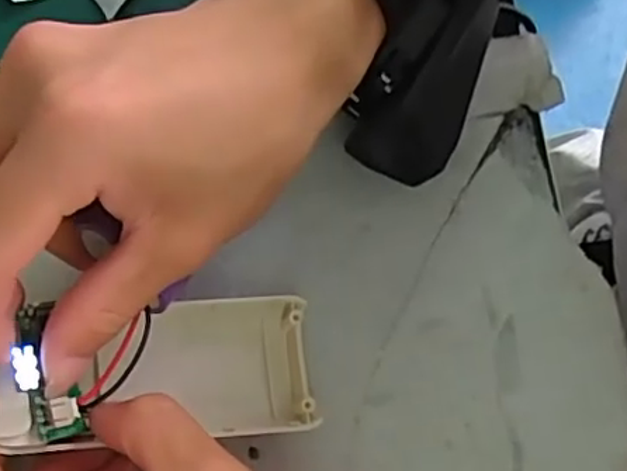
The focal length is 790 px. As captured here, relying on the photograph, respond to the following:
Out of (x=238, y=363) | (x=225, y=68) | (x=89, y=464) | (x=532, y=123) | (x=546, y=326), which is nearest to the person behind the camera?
(x=225, y=68)

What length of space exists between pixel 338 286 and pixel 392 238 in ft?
0.088

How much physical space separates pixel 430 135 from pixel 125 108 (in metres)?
0.120

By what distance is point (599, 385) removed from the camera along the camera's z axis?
0.280m

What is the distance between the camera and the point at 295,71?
0.706 ft

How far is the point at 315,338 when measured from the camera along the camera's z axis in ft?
0.884

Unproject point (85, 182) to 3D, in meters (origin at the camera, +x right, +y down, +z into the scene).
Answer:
(-0.052, -0.012, 0.177)

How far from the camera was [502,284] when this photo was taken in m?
0.285

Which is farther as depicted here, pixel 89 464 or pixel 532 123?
pixel 532 123

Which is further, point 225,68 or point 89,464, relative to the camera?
point 89,464

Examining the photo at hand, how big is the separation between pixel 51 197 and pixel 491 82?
19.4 centimetres

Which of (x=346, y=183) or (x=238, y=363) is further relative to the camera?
(x=346, y=183)

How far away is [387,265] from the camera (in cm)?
28.5

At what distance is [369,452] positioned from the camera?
0.258m

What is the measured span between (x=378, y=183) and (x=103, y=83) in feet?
0.436

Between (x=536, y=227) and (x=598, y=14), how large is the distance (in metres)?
1.078

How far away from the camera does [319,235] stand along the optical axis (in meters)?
0.284

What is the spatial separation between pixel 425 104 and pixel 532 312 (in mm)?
81

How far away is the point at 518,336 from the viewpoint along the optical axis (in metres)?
0.282

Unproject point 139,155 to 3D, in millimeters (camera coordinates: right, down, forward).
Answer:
(-40, -18, 182)

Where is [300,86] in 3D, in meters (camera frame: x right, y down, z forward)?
(-0.004, -0.039, 0.216)

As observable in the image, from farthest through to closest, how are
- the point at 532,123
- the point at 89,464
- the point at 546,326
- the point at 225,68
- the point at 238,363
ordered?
the point at 532,123 > the point at 546,326 > the point at 238,363 > the point at 89,464 > the point at 225,68

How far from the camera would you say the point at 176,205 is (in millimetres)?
199
